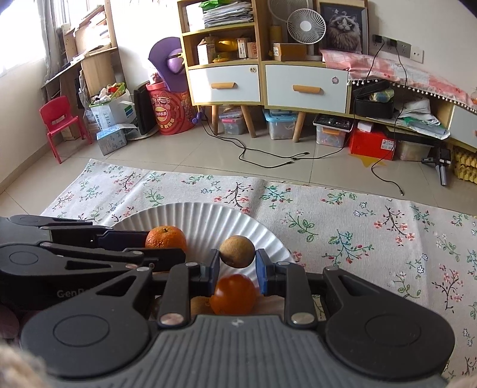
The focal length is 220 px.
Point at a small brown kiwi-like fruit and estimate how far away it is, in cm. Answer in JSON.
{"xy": [237, 251], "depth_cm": 13.4}
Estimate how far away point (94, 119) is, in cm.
138.0
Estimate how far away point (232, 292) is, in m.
0.139
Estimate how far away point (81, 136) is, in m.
1.600
